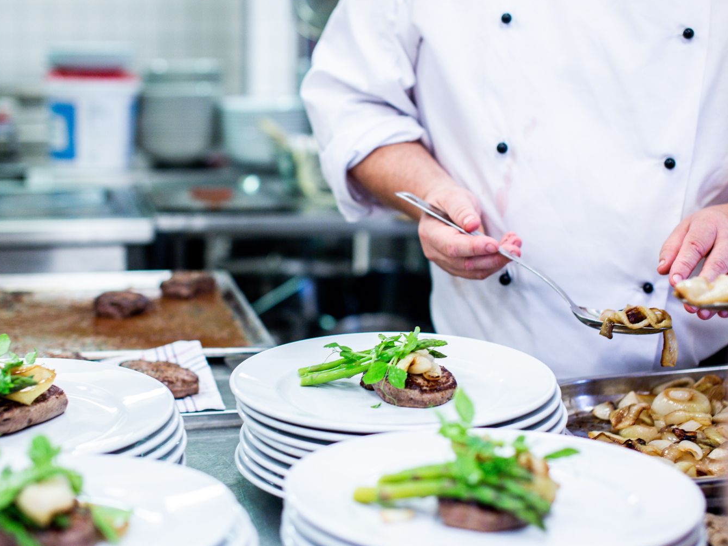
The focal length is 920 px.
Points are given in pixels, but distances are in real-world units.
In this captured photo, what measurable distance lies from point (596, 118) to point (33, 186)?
3038mm

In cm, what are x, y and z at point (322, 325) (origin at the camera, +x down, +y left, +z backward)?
(24, 19, -420)

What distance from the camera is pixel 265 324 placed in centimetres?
413

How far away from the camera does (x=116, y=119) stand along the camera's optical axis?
446cm

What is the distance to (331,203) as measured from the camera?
384cm

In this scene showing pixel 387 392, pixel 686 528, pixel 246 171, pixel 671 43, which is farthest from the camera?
pixel 246 171

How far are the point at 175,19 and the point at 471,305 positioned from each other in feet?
16.7

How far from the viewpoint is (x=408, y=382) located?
3.92ft

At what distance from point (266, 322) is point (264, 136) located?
117 centimetres

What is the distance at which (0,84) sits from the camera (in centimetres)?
579

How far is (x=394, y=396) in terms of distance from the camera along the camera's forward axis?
46.7 inches

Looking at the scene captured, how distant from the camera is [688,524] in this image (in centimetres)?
81

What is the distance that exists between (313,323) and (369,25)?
97.3 inches

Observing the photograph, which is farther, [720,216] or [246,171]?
[246,171]

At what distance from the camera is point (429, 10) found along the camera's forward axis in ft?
5.97

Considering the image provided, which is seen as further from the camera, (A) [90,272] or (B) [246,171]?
(B) [246,171]

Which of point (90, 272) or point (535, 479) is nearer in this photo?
point (535, 479)

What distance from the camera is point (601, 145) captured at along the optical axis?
1.75 meters

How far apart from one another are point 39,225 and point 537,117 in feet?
6.79

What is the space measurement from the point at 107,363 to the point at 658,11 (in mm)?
1161

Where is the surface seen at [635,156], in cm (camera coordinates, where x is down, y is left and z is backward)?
(-22, -51, -174)

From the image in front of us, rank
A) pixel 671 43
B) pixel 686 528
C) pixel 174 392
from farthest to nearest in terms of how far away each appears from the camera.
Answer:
pixel 671 43 → pixel 174 392 → pixel 686 528

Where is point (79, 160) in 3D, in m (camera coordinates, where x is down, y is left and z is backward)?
(-0.55, 1.39, -4.48)
